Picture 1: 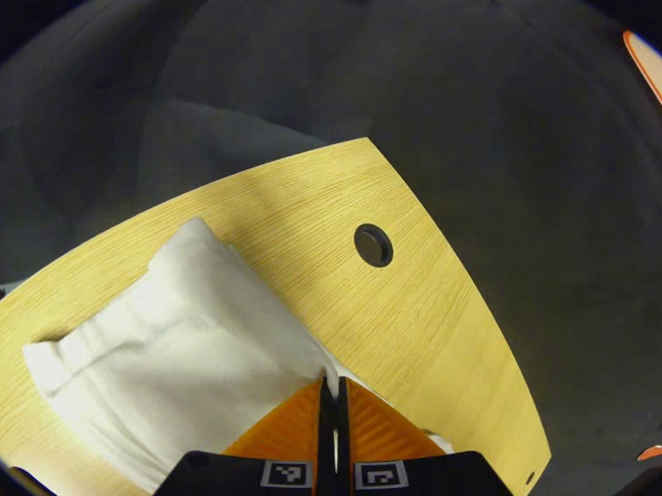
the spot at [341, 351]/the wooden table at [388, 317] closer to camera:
spot at [341, 351]
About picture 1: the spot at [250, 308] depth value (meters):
0.184
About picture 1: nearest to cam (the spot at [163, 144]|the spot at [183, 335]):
spot at [183, 335]
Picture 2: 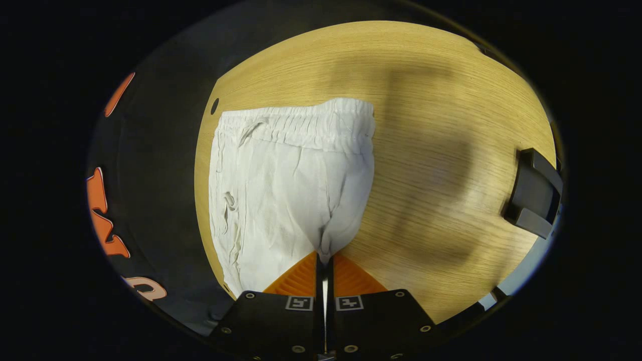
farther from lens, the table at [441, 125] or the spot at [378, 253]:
spot at [378, 253]
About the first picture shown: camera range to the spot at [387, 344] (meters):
0.271
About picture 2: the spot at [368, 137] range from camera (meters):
0.119
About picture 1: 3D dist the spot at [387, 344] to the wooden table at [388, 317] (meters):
0.034
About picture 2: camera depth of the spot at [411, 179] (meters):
0.106
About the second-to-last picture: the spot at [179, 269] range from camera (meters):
0.172
